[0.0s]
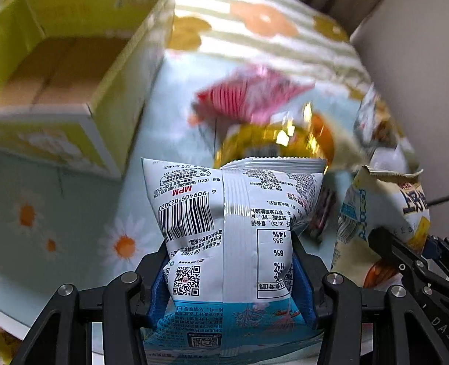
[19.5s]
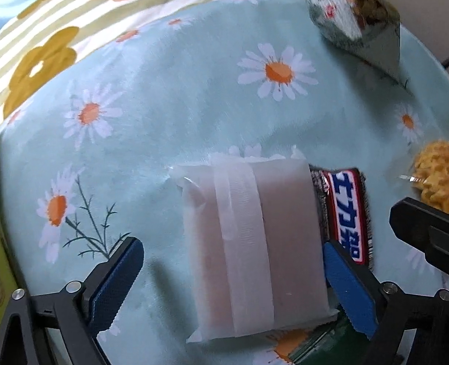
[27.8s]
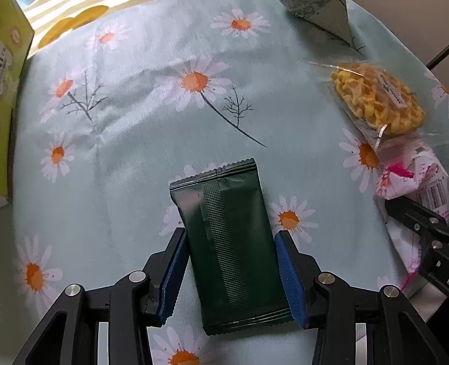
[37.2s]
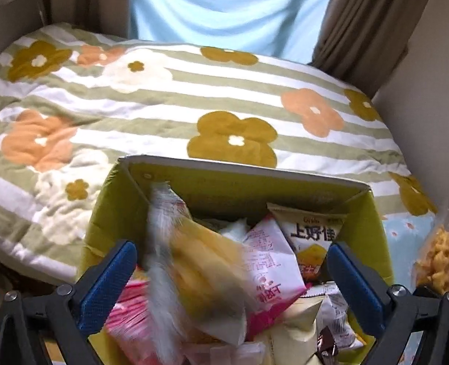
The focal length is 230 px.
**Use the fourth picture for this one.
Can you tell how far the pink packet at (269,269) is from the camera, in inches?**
7.7

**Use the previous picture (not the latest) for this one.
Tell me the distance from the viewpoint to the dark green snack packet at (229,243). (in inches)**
4.5

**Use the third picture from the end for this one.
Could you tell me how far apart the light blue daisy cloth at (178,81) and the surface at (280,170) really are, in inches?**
4.0

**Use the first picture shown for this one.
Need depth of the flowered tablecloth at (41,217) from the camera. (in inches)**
7.4

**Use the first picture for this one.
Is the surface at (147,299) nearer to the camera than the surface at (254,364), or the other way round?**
surface at (147,299)

